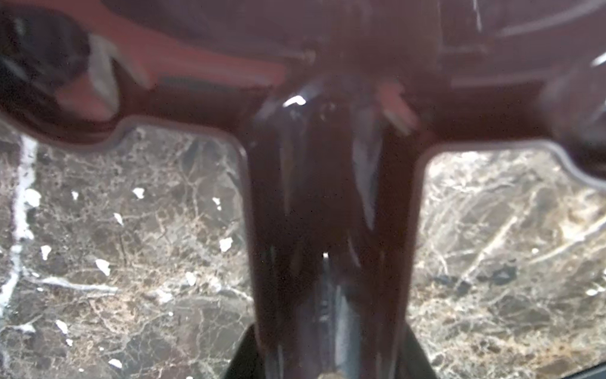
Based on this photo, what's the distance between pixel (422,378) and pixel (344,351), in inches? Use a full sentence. Taking depth into account, pixel (422,378) and pixel (344,351) are 0.6 in apart.
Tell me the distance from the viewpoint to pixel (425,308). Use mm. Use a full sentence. In camera coordinates, pixel (425,308) has a depth of 156 mm.
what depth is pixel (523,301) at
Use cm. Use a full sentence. The camera is separated from pixel (523,301) by 14.5 cm.
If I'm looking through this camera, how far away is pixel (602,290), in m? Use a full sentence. Pixel (602,290) is at a depth of 0.136 m.
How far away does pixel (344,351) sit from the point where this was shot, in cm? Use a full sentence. The depth of pixel (344,351) is 7.9 cm.
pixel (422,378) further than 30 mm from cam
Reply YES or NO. YES
